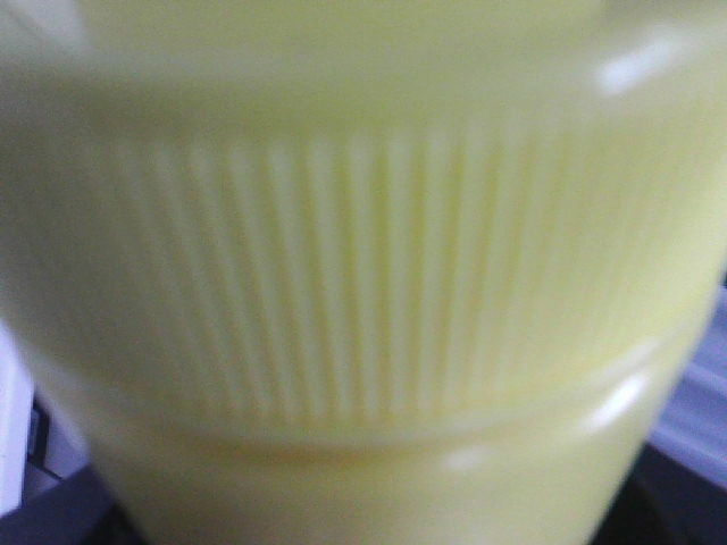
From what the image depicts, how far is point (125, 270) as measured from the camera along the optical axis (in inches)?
3.04

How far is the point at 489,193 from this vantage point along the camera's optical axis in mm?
80

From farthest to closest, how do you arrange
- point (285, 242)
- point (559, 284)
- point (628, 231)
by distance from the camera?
1. point (628, 231)
2. point (559, 284)
3. point (285, 242)

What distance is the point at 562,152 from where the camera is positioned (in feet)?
0.44

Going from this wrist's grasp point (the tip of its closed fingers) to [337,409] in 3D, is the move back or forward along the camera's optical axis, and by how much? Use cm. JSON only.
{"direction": "back", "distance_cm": 3.5}

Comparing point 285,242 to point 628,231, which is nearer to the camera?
point 285,242

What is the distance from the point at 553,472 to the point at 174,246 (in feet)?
0.20

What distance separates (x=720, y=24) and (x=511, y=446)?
17.5cm

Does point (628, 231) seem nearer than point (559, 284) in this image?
No

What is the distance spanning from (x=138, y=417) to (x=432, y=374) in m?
0.05

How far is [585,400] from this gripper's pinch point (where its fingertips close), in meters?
0.08

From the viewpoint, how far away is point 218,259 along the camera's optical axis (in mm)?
75

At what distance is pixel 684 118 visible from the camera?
0.712 ft

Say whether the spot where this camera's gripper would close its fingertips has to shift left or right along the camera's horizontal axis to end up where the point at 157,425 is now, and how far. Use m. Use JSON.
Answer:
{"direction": "left", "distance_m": 0.029}

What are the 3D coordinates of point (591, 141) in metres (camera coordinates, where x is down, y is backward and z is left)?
(-0.036, -0.174, -0.072)

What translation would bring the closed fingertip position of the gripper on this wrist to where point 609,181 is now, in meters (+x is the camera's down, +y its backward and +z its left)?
(-0.057, -0.065, -0.078)

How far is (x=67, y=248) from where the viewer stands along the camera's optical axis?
0.08 metres

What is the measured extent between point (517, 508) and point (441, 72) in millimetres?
131

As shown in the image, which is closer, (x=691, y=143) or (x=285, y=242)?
(x=285, y=242)

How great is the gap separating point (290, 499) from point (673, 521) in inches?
1.75

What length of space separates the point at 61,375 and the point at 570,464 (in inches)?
2.89

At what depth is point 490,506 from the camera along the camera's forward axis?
0.231 ft

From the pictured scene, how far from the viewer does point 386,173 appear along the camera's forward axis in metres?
0.08

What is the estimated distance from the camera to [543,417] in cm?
13.6

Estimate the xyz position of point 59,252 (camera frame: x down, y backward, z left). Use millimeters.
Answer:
(-1, -84, 44)

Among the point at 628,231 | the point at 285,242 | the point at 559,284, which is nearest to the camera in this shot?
the point at 285,242

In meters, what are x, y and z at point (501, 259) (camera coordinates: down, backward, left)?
(0.000, -0.078, -0.020)
